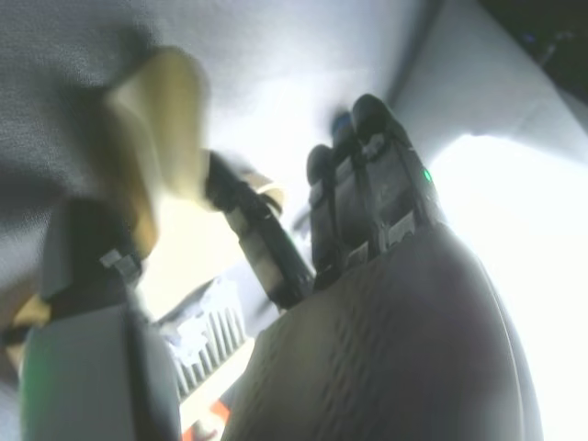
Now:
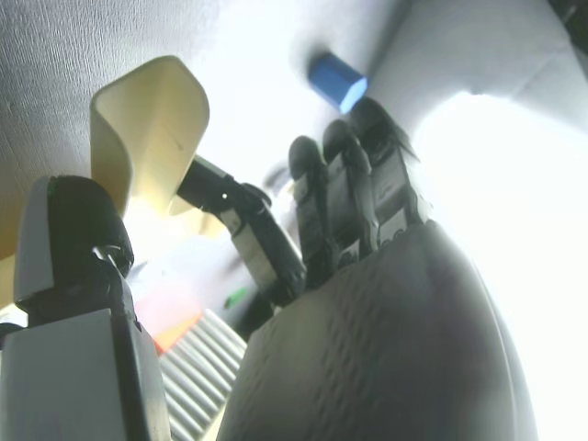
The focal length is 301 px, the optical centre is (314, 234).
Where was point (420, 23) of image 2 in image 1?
[420, 81]
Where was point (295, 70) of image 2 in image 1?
[319, 129]
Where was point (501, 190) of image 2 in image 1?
[511, 219]
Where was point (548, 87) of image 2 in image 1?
[542, 126]
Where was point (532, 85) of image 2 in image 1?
[527, 125]
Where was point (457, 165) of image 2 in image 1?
[468, 199]
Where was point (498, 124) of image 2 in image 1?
[500, 160]
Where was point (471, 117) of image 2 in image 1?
[475, 155]
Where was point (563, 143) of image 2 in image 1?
[563, 173]
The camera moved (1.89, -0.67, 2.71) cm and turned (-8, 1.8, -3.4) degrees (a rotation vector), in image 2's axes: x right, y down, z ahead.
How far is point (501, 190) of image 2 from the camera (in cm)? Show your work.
Same point in image 1: (511, 219)
Lens distortion: small
Corrected for the turn = (511, 219) rotated by (8, -1.8, 3.4) degrees = (502, 189)
Shift in x = 502 - 501 = 1 px, too small to triangulate
Estimated depth: about 33.9 cm
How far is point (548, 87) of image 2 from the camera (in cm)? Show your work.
Same point in image 1: (542, 126)
Lens distortion: small
Corrected for the turn = (542, 126) rotated by (8, -1.8, 3.4) degrees = (548, 93)
Shift in y = 93 - 87 = 6 px, too small to triangulate
Estimated depth: about 26.3 cm
